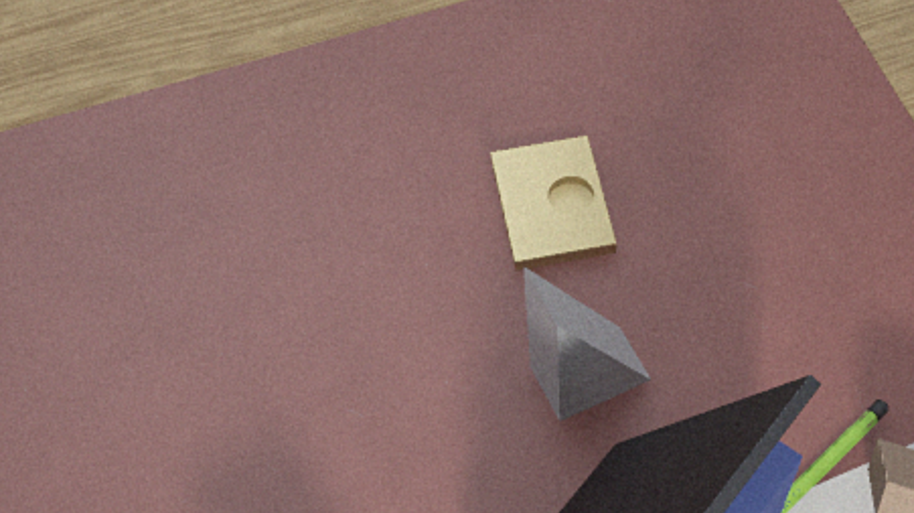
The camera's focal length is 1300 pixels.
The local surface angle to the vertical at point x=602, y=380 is 0 degrees.
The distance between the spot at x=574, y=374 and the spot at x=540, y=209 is 0.162 meters.
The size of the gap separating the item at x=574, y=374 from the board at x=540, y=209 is 0.059 meters.
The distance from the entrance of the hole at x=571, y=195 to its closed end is 0.009 meters.
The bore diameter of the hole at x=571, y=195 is 0.033 meters.
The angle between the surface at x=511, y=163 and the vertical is 90 degrees.
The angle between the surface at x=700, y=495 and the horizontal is 65 degrees.
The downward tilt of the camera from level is 57 degrees.
